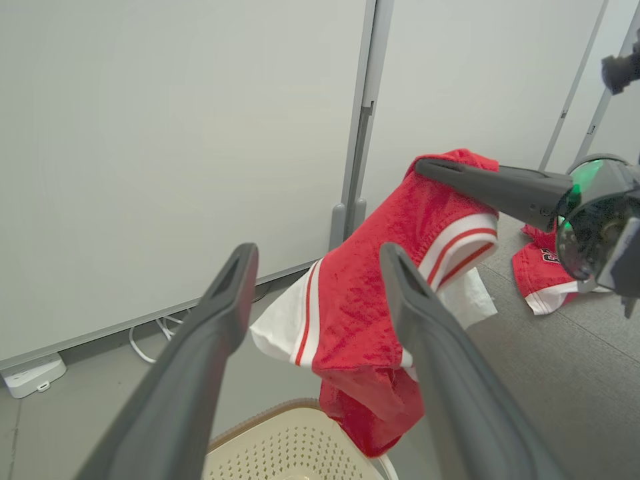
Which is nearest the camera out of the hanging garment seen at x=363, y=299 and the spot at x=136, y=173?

the hanging garment seen at x=363, y=299

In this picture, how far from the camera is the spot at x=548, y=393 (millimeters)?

396 mm

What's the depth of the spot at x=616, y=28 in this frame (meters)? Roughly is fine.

1.08 m

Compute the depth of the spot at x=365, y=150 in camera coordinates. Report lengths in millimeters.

821 mm

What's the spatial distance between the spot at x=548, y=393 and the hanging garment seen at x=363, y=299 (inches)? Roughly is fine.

14 in

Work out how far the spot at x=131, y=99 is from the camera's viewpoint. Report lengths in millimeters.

498 mm

